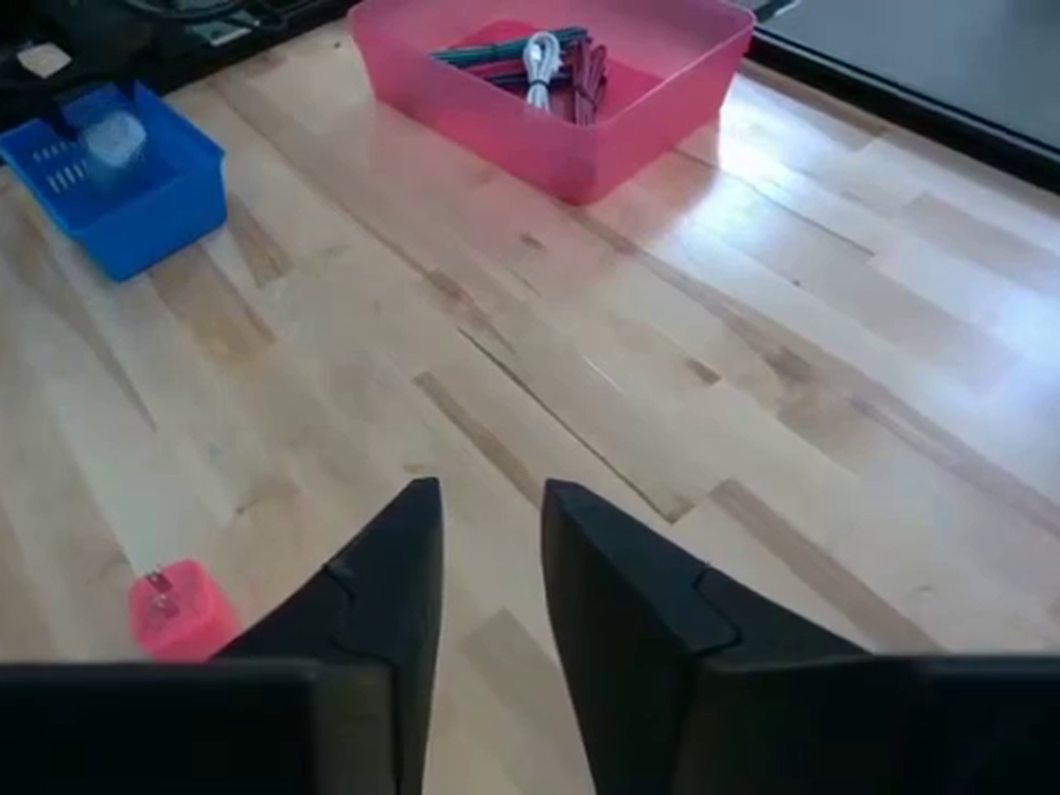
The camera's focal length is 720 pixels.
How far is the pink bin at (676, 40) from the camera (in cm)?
54.3
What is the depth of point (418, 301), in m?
0.451
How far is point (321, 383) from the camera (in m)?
0.420
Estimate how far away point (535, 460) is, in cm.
37.5
